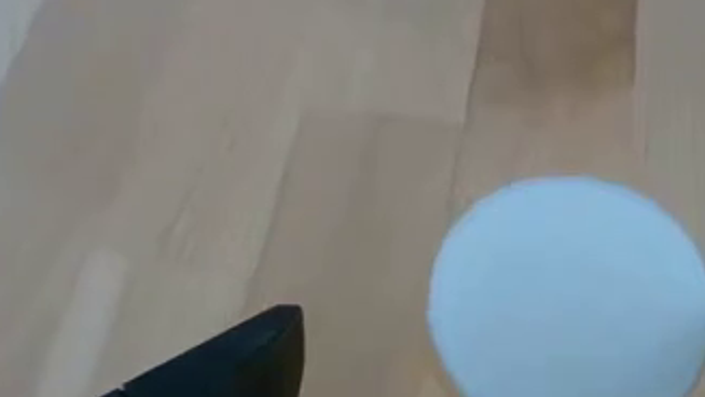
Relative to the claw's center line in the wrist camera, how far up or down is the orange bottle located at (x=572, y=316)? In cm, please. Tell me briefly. Move 0.4cm up.
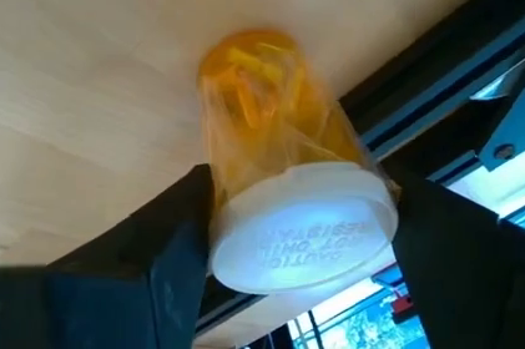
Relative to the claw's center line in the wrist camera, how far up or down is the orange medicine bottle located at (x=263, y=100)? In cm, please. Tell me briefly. Move 2.4cm up.
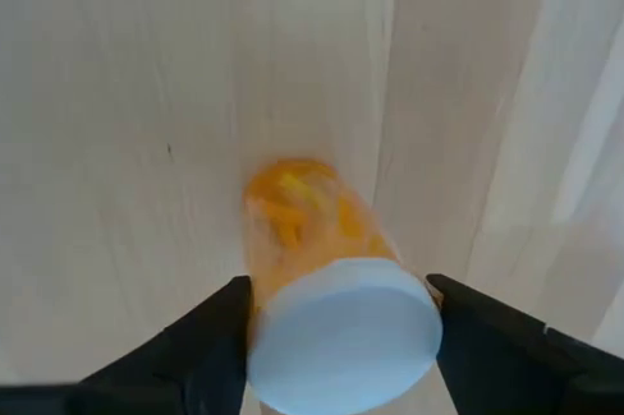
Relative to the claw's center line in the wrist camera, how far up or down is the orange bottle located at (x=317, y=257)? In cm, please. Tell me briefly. Move 1.8cm up.
